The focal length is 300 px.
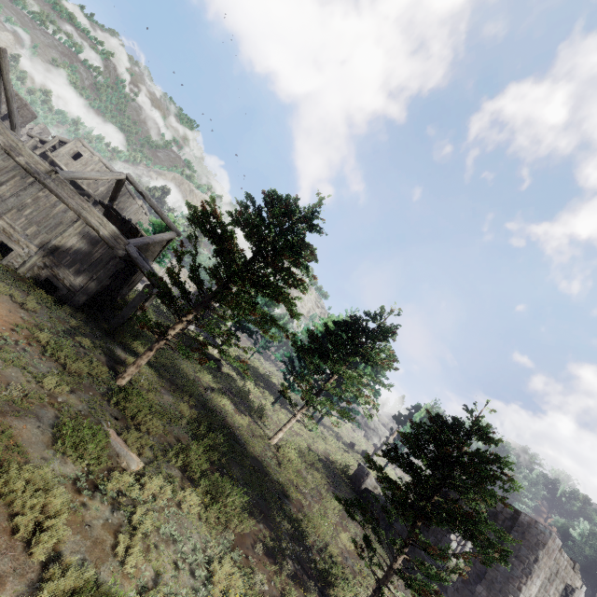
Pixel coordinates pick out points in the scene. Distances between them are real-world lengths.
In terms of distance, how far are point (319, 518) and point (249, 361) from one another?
3111 centimetres

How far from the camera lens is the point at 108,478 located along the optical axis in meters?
7.04

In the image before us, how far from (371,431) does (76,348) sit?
51641 mm

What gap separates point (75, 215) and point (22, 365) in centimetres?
933

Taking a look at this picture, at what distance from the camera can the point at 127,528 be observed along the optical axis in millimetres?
6312

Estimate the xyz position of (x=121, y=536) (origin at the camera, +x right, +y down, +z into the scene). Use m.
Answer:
(-3.63, 4.89, 6.13)

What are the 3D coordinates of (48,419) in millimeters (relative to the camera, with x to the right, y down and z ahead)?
(-5919, 2855, 7055)

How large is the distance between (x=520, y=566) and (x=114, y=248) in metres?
24.4

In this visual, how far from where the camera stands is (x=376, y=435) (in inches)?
2068

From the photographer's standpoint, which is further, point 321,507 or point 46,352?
point 321,507

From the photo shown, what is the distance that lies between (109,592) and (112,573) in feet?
1.67

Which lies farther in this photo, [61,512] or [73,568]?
[61,512]

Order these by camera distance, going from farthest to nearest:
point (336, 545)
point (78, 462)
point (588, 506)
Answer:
1. point (588, 506)
2. point (336, 545)
3. point (78, 462)

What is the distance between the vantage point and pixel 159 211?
1989cm

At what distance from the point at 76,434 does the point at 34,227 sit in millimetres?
11925

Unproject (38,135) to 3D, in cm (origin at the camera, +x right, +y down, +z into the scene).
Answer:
(-2644, -1656, 3038)

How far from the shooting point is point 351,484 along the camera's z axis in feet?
69.8

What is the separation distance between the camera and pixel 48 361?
9.32m

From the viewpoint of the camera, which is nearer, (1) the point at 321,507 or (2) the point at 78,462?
(2) the point at 78,462

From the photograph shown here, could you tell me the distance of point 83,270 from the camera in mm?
14430

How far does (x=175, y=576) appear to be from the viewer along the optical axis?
6.33 m

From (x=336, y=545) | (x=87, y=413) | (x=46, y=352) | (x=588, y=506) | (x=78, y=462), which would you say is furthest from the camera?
(x=588, y=506)

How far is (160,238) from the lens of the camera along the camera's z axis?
1838cm
